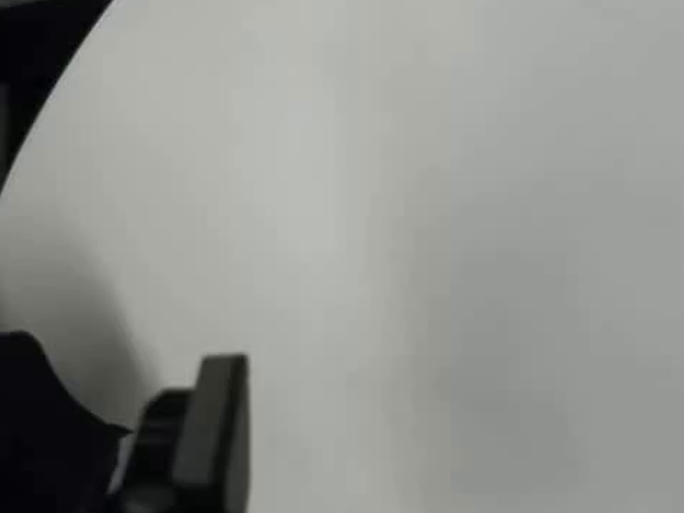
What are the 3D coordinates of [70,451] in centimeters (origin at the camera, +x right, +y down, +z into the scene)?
(-10.1, 7.3, 39.4)

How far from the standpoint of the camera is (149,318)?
50.0cm

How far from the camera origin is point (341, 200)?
45.7 cm

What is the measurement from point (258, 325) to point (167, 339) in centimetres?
4.7

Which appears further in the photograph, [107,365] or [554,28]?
[107,365]

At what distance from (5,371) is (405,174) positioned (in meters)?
0.18

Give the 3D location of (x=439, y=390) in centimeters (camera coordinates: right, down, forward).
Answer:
(4.3, 6.0, 47.3)

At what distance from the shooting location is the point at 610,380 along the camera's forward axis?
45.2cm

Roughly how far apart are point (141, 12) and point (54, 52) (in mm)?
116

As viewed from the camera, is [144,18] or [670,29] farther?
[144,18]

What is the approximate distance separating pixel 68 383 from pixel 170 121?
14.7cm

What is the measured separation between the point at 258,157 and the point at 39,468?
16.4 centimetres

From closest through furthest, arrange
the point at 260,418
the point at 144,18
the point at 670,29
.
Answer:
the point at 670,29 → the point at 144,18 → the point at 260,418

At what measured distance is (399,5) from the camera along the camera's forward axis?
0.43 meters

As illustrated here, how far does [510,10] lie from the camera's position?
41.7cm

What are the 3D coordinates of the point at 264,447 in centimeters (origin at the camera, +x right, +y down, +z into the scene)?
(-3.7, 9.1, 50.4)

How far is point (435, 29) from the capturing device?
1.400 ft

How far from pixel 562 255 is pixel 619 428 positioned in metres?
0.08

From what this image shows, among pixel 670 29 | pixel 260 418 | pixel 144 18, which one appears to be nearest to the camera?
pixel 670 29

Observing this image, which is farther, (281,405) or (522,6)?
(281,405)

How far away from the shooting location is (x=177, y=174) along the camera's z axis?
0.47 m

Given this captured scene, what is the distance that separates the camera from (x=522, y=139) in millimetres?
431

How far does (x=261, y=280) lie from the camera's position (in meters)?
0.48
